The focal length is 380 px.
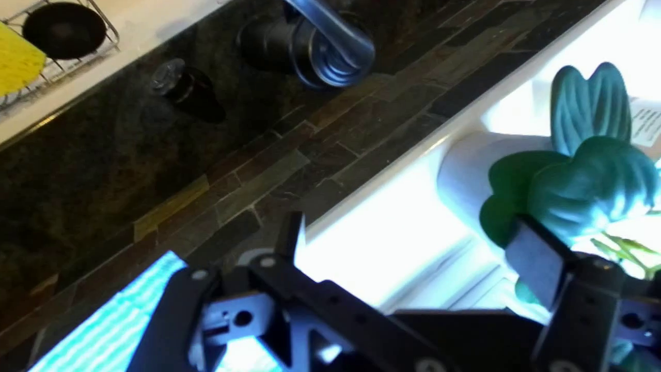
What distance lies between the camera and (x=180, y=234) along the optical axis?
0.37m

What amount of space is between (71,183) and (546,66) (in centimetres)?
45.8

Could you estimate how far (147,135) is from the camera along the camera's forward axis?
0.42 meters

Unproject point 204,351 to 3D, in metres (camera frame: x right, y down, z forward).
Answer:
(-0.029, 0.037, 0.084)

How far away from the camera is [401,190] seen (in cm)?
24.8

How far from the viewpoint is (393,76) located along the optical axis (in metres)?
0.41

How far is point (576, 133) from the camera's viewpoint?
17.5 centimetres

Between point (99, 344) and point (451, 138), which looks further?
point (451, 138)

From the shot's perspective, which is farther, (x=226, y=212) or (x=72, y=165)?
(x=72, y=165)

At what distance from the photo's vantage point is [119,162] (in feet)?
1.37

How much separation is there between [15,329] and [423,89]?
18.34 inches

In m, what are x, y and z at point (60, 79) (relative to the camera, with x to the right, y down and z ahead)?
(-0.310, -0.123, 0.433)

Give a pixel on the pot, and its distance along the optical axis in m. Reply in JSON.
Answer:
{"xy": [467, 172], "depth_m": 0.228}

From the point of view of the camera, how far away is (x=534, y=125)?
273mm

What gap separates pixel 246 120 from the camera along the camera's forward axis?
459mm

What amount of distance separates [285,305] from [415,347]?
36mm

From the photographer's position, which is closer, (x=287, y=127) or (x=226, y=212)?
(x=226, y=212)

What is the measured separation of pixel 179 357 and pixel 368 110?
0.33 metres
